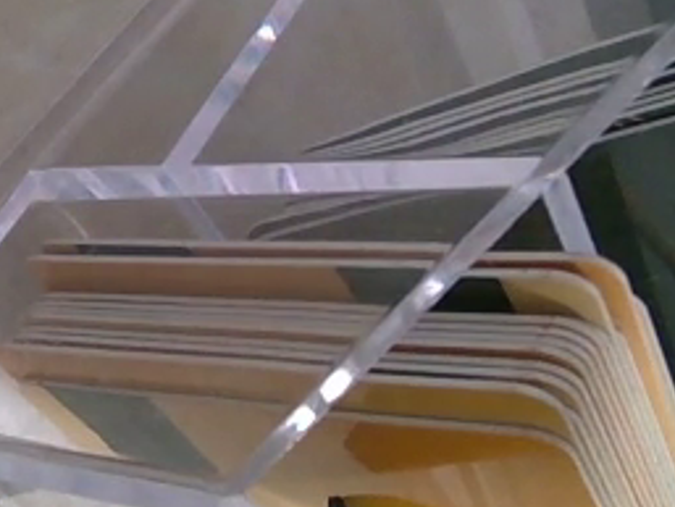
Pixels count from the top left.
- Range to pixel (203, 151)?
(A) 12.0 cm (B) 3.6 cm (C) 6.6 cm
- A
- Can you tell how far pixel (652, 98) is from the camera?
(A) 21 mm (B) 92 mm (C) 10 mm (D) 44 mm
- B
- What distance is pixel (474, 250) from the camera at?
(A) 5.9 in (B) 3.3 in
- B
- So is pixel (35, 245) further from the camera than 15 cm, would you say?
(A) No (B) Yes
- A
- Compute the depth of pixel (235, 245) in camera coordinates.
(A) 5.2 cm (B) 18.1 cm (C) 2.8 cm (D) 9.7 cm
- D
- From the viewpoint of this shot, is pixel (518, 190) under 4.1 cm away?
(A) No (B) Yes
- A
